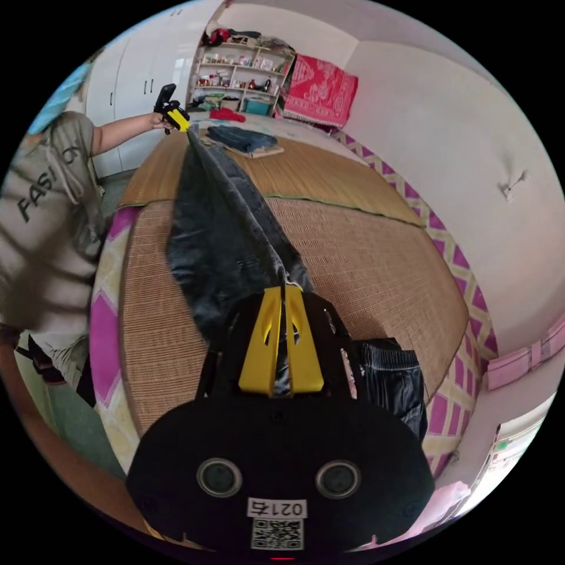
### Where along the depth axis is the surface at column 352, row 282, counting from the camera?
I'd say 76.4 centimetres.

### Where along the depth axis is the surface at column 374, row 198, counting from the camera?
I'd say 138.9 centimetres.

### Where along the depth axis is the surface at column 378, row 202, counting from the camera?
I'd say 136.4 centimetres.

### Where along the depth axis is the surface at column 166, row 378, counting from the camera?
I'd say 36.1 centimetres.

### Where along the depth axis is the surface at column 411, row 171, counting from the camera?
I'd say 164.0 centimetres.

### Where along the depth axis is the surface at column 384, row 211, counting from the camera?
I'd say 131.8 centimetres.

